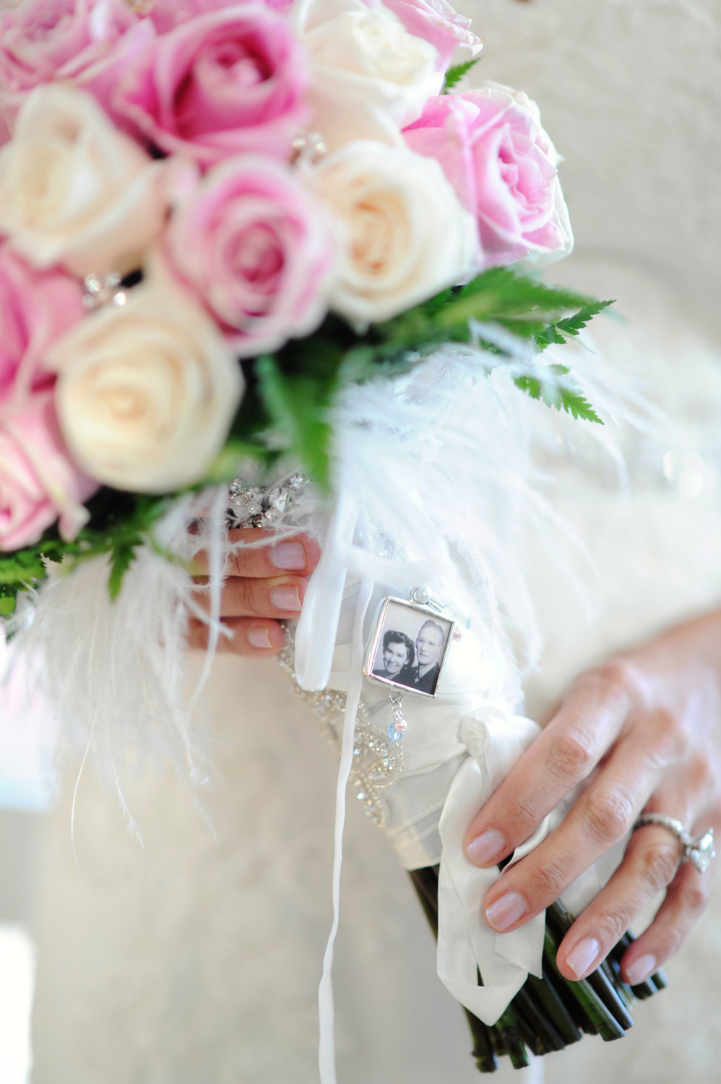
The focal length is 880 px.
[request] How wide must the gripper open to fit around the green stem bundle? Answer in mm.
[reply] 59
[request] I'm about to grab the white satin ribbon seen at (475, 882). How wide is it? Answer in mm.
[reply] 39
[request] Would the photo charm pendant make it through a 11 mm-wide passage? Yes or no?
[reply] no
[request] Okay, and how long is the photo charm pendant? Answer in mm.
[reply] 52
